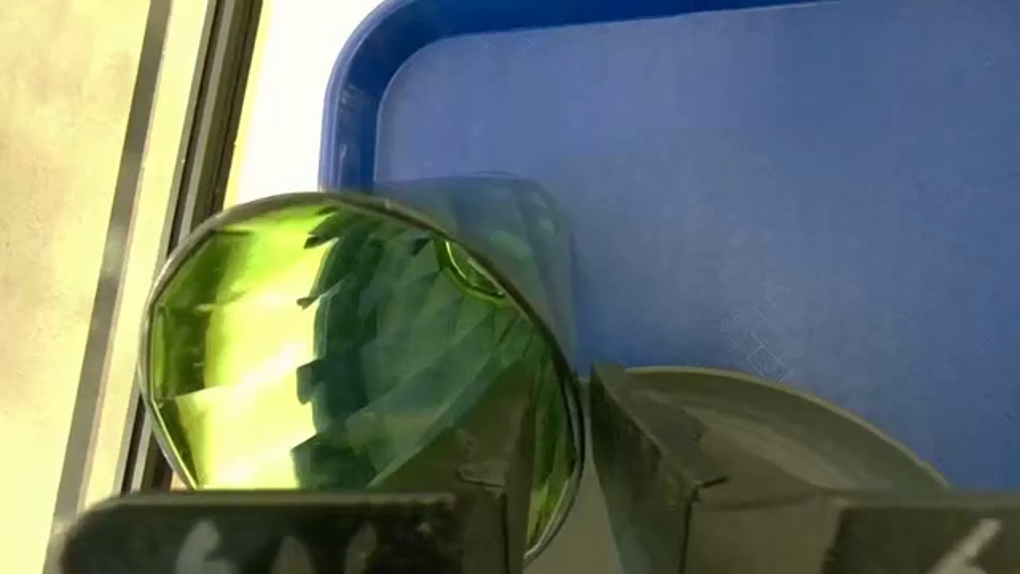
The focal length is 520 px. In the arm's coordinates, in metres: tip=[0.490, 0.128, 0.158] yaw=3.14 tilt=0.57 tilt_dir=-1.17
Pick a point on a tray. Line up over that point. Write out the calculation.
Tray: at (770, 145)
Going straight down, the gripper lands at: (610, 382)
Gap right in the picture ≈ 0.075 m
Gap up in the picture ≈ 0.104 m
Picture right, in the arm's axes = (cos(yaw), sin(yaw)) = (cos(3.14), sin(3.14)) = (-1.000, 0.002)
Picture up, in the arm's axes = (-sin(yaw), cos(yaw)) = (-0.002, -1.000)
Move = gap right × picture right + gap up × picture up = 0.075 × (-1.000, 0.002) + 0.104 × (-0.002, -1.000) = (-0.075, -0.104) m
Target = tip + move = (0.490, 0.128) + (-0.075, -0.104) = (0.415, 0.024) m
Distance to move = √((-0.075)² + (-0.104)²) = 0.128 m
Already lined up (within 0.02 m)? 0.128 ≥ 0.02, so no
